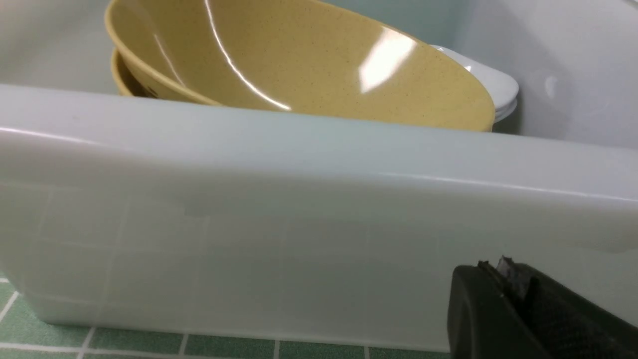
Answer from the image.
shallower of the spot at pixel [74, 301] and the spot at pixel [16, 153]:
the spot at pixel [16, 153]
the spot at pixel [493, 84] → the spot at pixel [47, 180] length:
39.6 centimeters
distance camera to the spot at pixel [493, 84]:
43.2 centimeters
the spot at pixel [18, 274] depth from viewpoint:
19.0 centimeters
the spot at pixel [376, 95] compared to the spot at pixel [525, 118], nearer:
the spot at pixel [376, 95]
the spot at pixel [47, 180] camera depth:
13.9 centimeters
